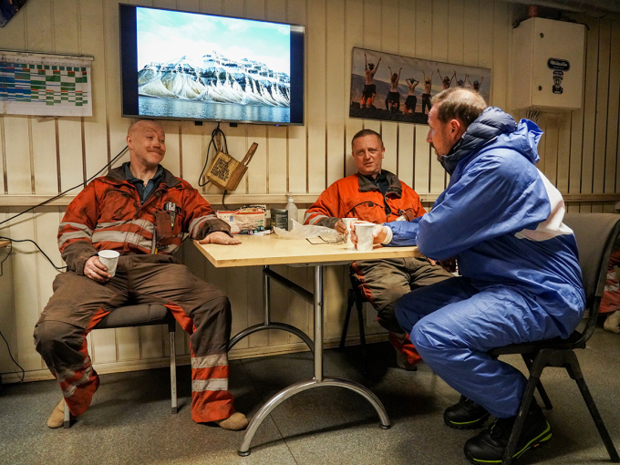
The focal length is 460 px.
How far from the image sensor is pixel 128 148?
256 cm

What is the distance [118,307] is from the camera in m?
2.06

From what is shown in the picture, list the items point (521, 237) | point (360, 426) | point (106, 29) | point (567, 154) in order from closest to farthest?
point (521, 237)
point (360, 426)
point (106, 29)
point (567, 154)

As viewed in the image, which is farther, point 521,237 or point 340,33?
point 340,33

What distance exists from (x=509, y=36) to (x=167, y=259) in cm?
290

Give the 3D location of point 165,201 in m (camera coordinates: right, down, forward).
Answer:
(-0.75, -0.16, 2.40)

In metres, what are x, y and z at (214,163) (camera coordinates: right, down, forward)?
(-0.54, -0.39, 2.63)

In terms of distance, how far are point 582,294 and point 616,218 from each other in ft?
1.04

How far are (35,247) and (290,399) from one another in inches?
61.4

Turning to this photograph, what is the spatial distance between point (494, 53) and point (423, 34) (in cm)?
61

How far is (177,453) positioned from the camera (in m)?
1.80

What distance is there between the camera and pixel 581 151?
374 cm

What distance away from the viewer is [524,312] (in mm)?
1561

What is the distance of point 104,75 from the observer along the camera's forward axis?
2490 millimetres

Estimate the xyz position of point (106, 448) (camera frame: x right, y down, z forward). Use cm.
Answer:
(-81, 85, 184)

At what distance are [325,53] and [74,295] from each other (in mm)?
2006

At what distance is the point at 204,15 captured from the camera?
2.59 meters

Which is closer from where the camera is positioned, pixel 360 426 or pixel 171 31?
pixel 360 426

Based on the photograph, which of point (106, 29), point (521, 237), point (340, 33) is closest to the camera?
point (521, 237)

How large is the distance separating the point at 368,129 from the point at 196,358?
1.84 m

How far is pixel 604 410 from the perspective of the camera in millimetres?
2127

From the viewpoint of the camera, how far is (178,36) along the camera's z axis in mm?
2535

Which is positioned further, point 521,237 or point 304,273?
point 304,273
